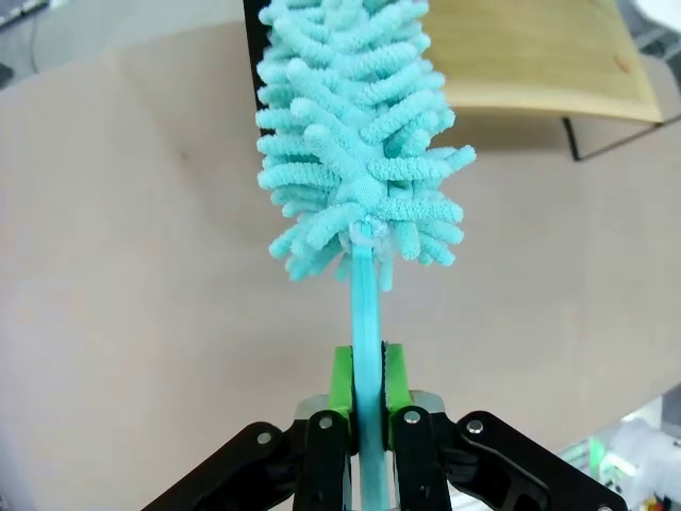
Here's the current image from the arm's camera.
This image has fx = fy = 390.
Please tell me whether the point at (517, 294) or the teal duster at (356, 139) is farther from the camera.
The point at (517, 294) is farther.

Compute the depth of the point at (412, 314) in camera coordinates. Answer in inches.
That's 16.0 in.

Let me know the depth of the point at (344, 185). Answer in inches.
About 4.5 in.

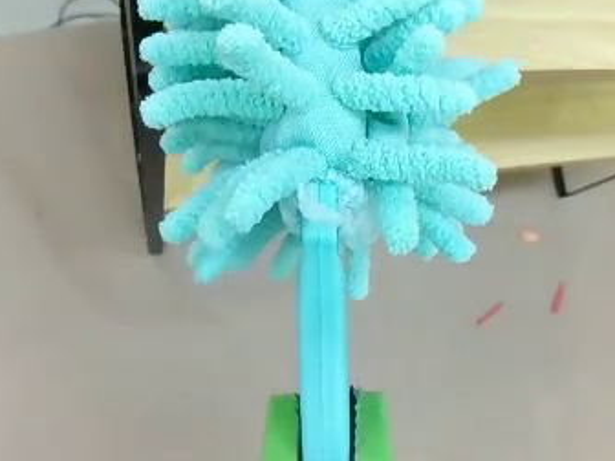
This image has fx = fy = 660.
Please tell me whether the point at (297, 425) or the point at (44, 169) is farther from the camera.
The point at (44, 169) is farther.

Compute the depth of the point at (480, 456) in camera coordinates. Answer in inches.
That's 22.5 in.

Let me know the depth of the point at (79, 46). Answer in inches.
About 21.8 in.

